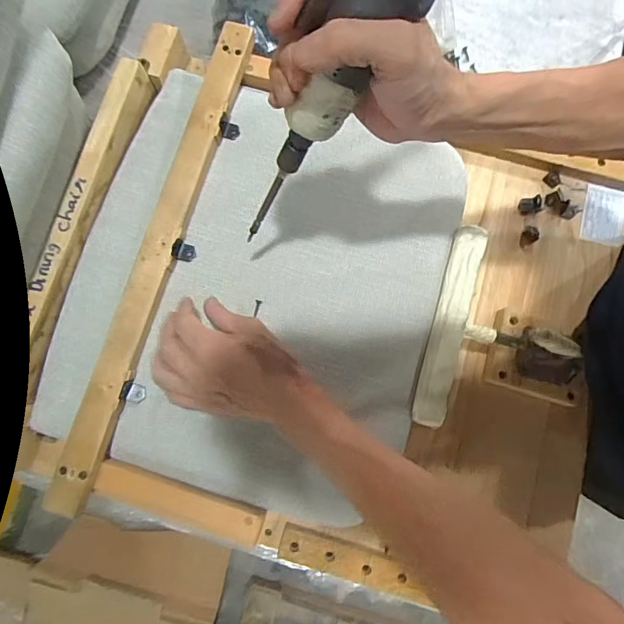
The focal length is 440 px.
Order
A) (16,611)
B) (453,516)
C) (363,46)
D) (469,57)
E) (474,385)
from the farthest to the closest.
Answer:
(16,611)
(469,57)
(474,385)
(453,516)
(363,46)

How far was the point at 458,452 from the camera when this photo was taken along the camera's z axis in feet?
1.618

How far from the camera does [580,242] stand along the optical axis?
0.529m

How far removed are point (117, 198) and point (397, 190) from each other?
305 mm

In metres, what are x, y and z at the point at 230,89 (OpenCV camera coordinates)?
(-0.089, -0.243, 0.480)

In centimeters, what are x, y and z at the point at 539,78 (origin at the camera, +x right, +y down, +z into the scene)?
(14.4, -14.8, 27.9)

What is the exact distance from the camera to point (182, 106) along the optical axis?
0.510 metres

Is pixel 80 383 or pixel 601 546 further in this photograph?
pixel 601 546

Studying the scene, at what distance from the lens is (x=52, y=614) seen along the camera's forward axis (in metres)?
1.005

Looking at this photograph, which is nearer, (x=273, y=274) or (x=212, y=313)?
(x=212, y=313)

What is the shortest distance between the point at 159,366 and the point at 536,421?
405 millimetres

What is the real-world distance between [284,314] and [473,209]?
0.274 m

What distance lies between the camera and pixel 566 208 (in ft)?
1.757

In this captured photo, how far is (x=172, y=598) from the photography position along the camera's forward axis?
1.006 metres

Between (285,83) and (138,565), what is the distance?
1.167 m

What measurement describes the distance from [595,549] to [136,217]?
136.1 centimetres

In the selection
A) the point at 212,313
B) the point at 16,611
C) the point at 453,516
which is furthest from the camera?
the point at 16,611

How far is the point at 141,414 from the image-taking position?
44.5 cm

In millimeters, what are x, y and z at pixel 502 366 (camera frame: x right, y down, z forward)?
(209, 60, 482)

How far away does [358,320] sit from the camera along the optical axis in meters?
0.452

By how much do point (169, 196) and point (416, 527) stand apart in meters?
0.385

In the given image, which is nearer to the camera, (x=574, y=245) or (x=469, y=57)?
(x=574, y=245)

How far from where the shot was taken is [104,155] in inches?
19.13
